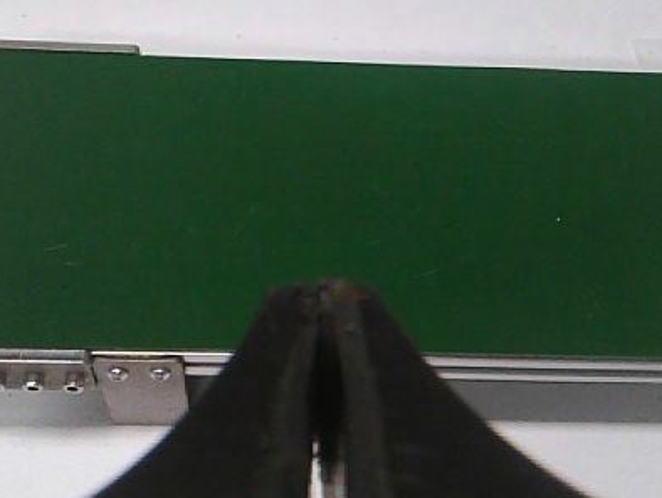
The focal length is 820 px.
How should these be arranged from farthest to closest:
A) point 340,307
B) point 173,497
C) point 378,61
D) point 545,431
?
point 378,61 → point 545,431 → point 340,307 → point 173,497

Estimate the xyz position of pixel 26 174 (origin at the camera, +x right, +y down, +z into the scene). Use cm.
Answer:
(-13.0, -3.2, 34.8)

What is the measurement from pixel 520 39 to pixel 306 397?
450 millimetres

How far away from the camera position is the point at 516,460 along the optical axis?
0.074m

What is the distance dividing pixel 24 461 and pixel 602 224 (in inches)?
10.33

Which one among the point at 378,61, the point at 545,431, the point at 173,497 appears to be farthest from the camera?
the point at 378,61

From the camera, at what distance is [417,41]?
1.619ft

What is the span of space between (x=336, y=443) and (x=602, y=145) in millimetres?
305

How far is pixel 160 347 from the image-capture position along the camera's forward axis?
0.313m

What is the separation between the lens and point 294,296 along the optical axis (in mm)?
109

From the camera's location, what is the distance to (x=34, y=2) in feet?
1.593

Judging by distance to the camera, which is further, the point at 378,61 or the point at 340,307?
the point at 378,61

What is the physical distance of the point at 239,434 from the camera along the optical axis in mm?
77

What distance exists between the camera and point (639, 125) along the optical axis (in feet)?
1.261

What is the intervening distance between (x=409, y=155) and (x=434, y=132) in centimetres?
1.9

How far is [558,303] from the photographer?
1.098ft

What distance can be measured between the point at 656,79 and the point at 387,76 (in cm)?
13.1

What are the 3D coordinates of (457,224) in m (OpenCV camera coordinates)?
(0.054, -0.010, 0.350)

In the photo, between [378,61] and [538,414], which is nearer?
[538,414]

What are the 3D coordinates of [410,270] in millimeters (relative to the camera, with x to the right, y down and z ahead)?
(32, 8, 338)

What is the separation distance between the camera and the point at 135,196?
1.135ft

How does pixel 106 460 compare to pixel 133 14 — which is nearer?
pixel 106 460
